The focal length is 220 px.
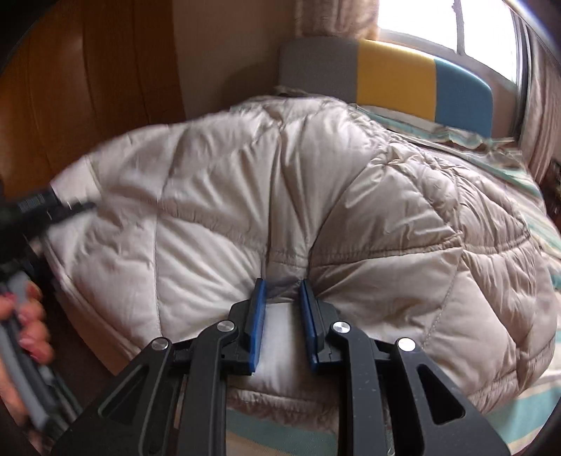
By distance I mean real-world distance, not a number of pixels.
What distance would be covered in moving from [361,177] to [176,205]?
0.366 feet

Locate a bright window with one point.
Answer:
[438,25]

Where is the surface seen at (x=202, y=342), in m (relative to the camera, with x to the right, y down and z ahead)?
(-0.026, 0.036, 0.061)

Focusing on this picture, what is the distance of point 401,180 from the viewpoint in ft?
0.387

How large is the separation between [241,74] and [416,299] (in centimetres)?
149.5

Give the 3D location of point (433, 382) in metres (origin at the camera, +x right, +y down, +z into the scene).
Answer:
(0.046, 0.045, 0.041)

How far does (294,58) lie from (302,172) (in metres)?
0.969

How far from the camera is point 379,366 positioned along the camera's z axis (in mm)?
58

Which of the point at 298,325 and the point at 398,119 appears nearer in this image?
the point at 298,325

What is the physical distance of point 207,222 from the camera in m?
0.115

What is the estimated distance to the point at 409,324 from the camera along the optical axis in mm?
86

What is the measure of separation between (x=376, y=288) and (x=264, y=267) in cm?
6.0

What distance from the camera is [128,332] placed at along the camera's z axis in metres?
0.084

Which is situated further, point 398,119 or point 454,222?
point 398,119

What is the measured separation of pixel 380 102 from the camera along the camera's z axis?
28.27 inches

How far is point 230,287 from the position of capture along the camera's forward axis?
0.342 feet

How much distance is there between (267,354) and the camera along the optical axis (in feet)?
0.265

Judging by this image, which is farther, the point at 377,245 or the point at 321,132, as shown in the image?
the point at 321,132
